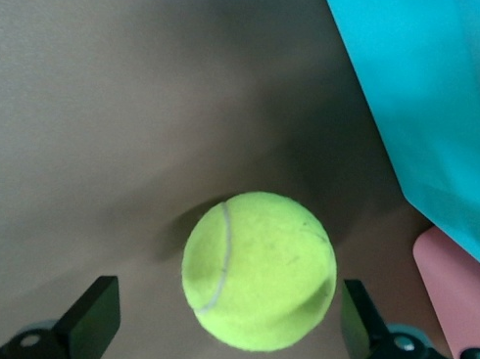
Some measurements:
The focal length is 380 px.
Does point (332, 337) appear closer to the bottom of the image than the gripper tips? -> Yes.
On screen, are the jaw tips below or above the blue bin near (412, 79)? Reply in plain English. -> The jaw tips appear below the blue bin near (412, 79) in the image.
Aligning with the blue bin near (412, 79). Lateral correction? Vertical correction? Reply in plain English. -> In the wrist camera view, aligning the jaws with the blue bin near (412, 79) takes a move of 6.6 cm to the right and 8.7 cm up.
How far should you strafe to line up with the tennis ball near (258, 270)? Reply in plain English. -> Lining my fingers up with the tennis ball near (258, 270) takes a sideways move of 1.1 cm to the right.
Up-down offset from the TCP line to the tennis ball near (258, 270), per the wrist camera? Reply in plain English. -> The vertical component of the tennis ball near (258, 270)'s offset from the gripper axis, in the wrist image, is 1.8 cm up.
